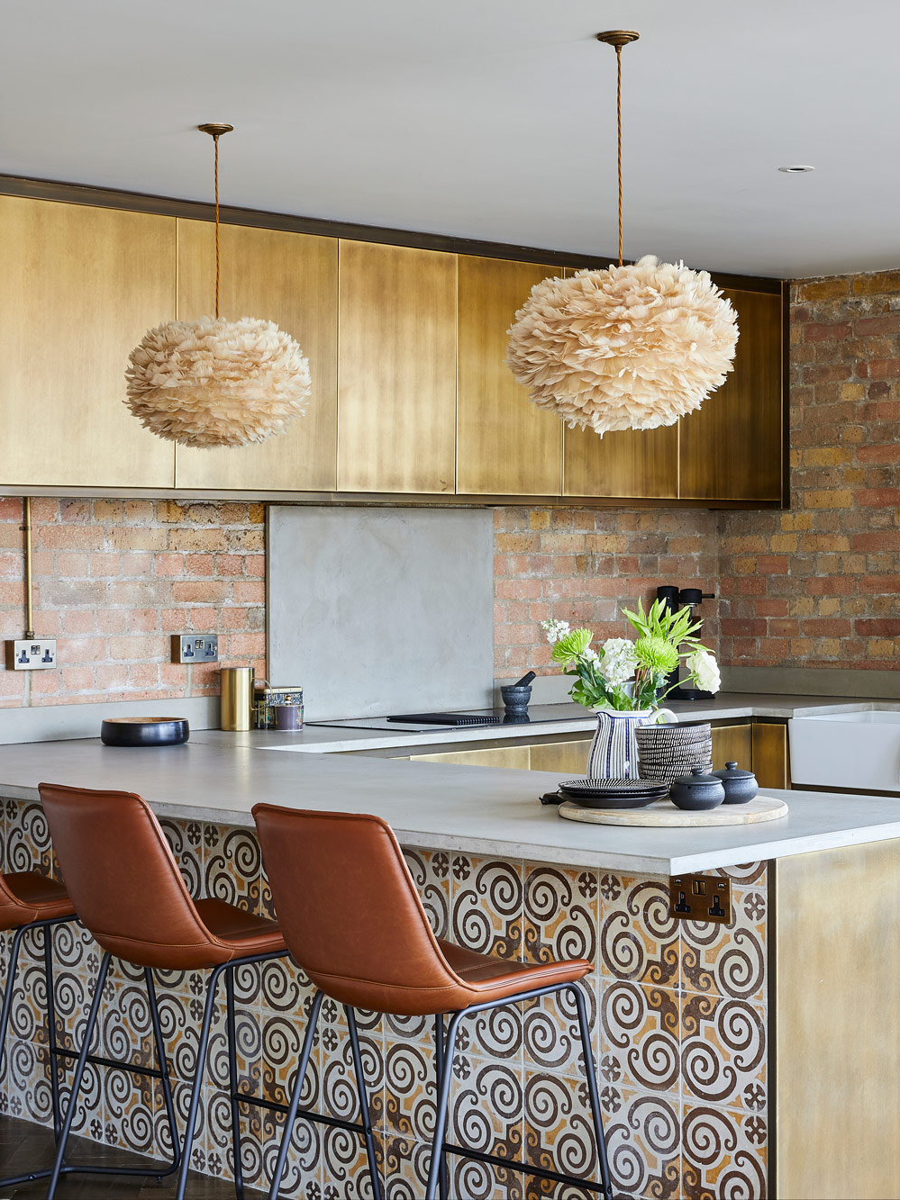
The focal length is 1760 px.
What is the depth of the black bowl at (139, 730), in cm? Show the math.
Edges: (101, 731), (189, 731)
Real size ~ 26.7 cm
Size in pixels = 189 - 101 = 88 px
Depth = focal length * real size / size in pixels = 1760 * 26.7 / 88 = 534.0 cm
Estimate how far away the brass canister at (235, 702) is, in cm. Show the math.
Edges: (237, 667), (238, 731)
Real size ~ 21.5 cm
Size in pixels = sqrt((238 - 237)**2 + (731 - 667)**2) = 64 px
Depth = focal length * real size / size in pixels = 1760 * 21.5 / 64 = 591.2 cm
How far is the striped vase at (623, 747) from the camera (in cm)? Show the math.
Edges: (597, 720), (675, 720)
Real size ~ 17.2 cm
Size in pixels = 675 - 597 = 78 px
Depth = focal length * real size / size in pixels = 1760 * 17.2 / 78 = 388.1 cm
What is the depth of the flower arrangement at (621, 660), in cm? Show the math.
Edges: (565, 672), (708, 647)
Real size ~ 31.8 cm
Size in pixels = sqrt((708 - 565)**2 + (672 - 647)**2) = 145 px
Depth = focal length * real size / size in pixels = 1760 * 31.8 / 145 = 386.0 cm
